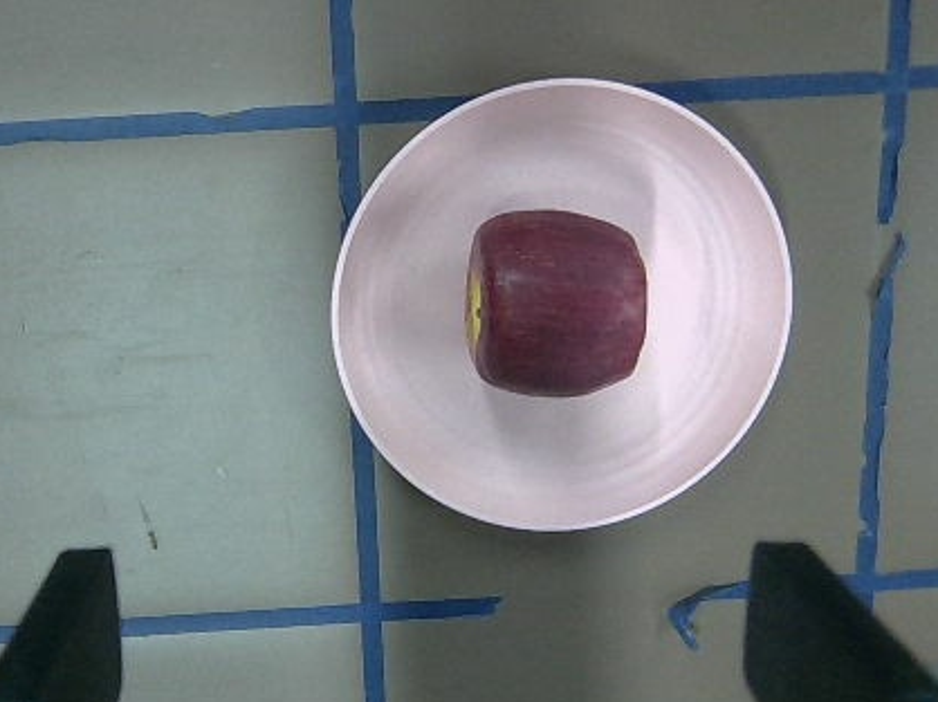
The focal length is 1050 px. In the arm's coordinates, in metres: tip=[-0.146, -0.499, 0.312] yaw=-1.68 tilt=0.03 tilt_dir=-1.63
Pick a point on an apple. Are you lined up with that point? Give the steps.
Apple: pixel (553, 276)
Where the gripper would land: (377, 262)
Offset right in the image ~ 0.064 m
Offset up in the image ~ 0.003 m
Image right, in the arm's axes = (cos(yaw), sin(yaw)) = (cos(-1.68), sin(-1.68)) = (-0.109, -0.994)
Image up, in the arm's axes = (-sin(yaw), cos(yaw)) = (0.994, -0.109)
Move = offset right * image right + offset up * image up = 0.064 * (-0.109, -0.994) + 0.003 * (0.994, -0.109) = (-0.004, -0.064) m
New position = tip + move = (-0.146, -0.499) + (-0.004, -0.064) = (-0.150, -0.563) m
Distance to move = sqrt((-0.004)**2 + (-0.064)**2) = 0.064 m
Lined up (within 0.02 m)? 0.064 >= 0.02, so no
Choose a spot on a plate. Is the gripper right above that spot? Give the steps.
Plate: pixel (602, 151)
Where the gripper would land: (377, 262)
Offset right in the image ~ 0.098 m
Offset up in the image ~ 0.046 m
Image right, in the arm's axes = (cos(yaw), sin(yaw)) = (cos(-1.68), sin(-1.68)) = (-0.109, -0.994)
Image up, in the arm's axes = (-sin(yaw), cos(yaw)) = (0.994, -0.109)
Move = offset right * image right + offset up * image up = 0.098 * (-0.109, -0.994) + 0.046 * (0.994, -0.109) = (0.035, -0.102) m
New position = tip + move = (-0.146, -0.499) + (0.035, -0.102) = (-0.111, -0.601) m
Distance to move = sqrt(0.035**2 + (-0.102)**2) = 0.108 m
Lined up (within 0.02 m)? 0.108 >= 0.02, so no
